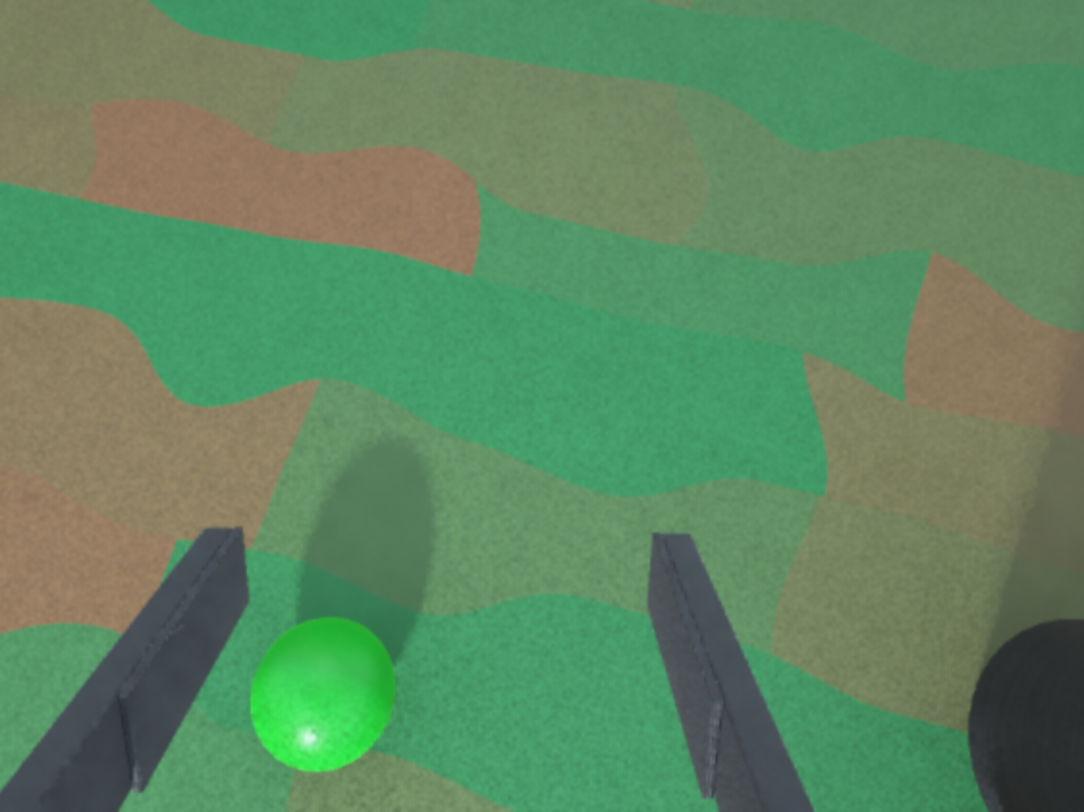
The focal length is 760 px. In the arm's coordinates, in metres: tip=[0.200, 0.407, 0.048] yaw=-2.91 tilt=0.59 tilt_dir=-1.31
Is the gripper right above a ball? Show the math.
Ball: pixel (323, 693)
Spot straight below the gripper: (480, 578)
Gap right in the image ≈ -0.039 m
Gap up in the image ≈ -0.029 m
Image right, in the arm's axes = (cos(yaw), sin(yaw)) = (cos(-2.91), sin(-2.91)) = (-0.973, -0.230)
Image up, in the arm's axes = (-sin(yaw), cos(yaw)) = (0.230, -0.973)
Move = gap right × image right + gap up × image up = -0.039 × (-0.973, -0.230) + (-0.029) × (0.230, -0.973) = (0.031, 0.037) m
Target = tip + move = (0.200, 0.407) + (0.031, 0.037) = (0.231, 0.444) m
Length of the move = √(0.031² + 0.037²) = 0.048 m
Lined up (within 0.02 m)? 0.048 ≥ 0.02, so no
